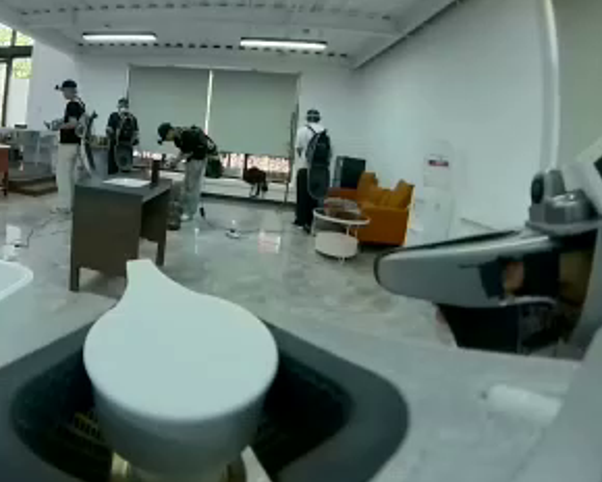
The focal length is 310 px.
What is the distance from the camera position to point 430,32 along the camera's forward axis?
3.464m

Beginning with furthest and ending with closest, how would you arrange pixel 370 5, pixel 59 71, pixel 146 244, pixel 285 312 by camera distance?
pixel 59 71 → pixel 370 5 → pixel 146 244 → pixel 285 312

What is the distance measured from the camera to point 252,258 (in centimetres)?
318.8

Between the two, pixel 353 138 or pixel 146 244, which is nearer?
pixel 146 244

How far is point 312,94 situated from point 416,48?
231.7 centimetres

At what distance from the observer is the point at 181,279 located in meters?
2.404

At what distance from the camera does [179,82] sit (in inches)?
199.52

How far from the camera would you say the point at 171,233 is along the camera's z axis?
11.209 ft

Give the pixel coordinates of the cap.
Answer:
(179, 375)

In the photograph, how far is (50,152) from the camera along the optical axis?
14.580 feet

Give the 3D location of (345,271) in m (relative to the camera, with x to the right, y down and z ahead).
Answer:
(0.439, 0.297, 3.318)

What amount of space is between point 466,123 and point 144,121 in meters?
5.259

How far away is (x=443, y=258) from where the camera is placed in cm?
20.1

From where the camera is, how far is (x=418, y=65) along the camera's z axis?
385.2cm

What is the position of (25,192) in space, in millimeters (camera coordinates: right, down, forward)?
(-4028, -526, 3449)

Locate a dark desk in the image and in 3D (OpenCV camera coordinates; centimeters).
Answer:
(117, 217), at (-107.4, -10.3, 165.8)

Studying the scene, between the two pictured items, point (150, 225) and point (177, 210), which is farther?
point (177, 210)

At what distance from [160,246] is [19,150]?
452.7 centimetres

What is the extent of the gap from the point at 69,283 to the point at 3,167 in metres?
2.916
